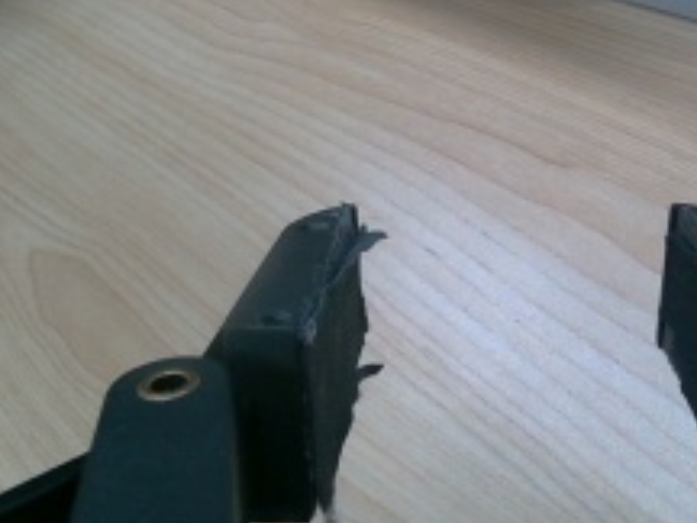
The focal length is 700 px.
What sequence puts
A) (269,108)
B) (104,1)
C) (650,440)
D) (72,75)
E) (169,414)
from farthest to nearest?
(104,1) → (72,75) → (269,108) → (650,440) → (169,414)

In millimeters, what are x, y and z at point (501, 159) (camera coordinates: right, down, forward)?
(50, -33, 222)

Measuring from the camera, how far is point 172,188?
0.267 metres

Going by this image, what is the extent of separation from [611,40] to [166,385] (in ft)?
0.693

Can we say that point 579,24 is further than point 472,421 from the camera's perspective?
Yes

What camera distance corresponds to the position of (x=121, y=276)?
25.3 centimetres

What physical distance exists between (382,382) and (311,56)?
14.4cm

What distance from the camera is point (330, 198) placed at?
0.784ft

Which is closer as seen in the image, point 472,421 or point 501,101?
point 472,421

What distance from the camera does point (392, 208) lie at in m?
0.227

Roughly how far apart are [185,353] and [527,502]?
0.114 meters

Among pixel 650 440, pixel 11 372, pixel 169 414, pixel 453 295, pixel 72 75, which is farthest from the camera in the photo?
pixel 72 75

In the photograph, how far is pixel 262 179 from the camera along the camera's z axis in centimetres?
25.4

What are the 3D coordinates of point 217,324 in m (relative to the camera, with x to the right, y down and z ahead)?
(-0.039, 0.019, 0.228)

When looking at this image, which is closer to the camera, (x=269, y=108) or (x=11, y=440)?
(x=11, y=440)

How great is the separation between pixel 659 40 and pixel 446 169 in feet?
0.285

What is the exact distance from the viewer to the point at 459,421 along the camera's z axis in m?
0.183

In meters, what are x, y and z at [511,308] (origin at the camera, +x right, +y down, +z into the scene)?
(0.046, 0.013, 0.194)

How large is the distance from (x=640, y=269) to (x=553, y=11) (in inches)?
4.49

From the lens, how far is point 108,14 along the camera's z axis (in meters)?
0.346

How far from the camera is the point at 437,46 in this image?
25.9 centimetres

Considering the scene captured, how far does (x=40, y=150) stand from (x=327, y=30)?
0.128m

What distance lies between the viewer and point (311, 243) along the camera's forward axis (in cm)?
9.3
